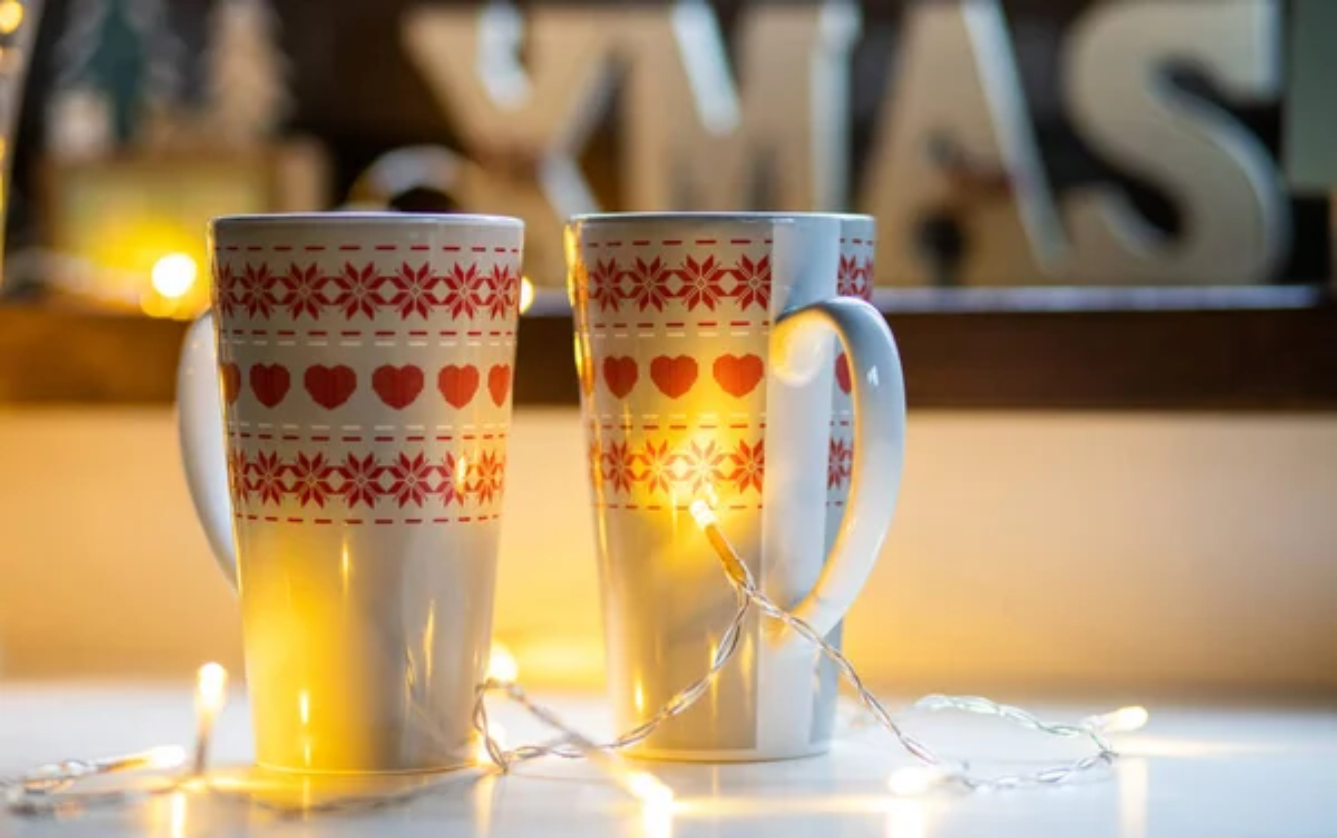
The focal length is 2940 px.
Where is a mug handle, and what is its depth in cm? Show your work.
Pixel: (867, 440)
Edge pixels: (841, 618), (845, 297)
Apparent size = √((845 - 841)² + (618 - 297)²) = 321 px
True size ≈ 8.4 cm
Depth = focal length · true size / apparent size = 2940 · 8.4 / 321 = 76.9 cm
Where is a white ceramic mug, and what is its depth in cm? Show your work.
Pixel: (357, 473)
Edge pixels: (353, 215), (362, 767)
Apparent size = √((362 - 353)² + (767 - 215)²) = 552 px
True size ≈ 14.8 cm
Depth = focal length · true size / apparent size = 2940 · 14.8 / 552 = 78.8 cm
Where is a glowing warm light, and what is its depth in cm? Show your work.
Pixel: (208, 709)
Edge pixels: (199, 774), (215, 665)
Apparent size = √((215 - 199)² + (774 - 665)²) = 110 px
True size ≈ 3.2 cm
Depth = focal length · true size / apparent size = 2940 · 3.2 / 110 = 85.5 cm
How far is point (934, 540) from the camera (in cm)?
102.7
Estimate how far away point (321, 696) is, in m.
0.794
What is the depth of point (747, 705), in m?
0.809
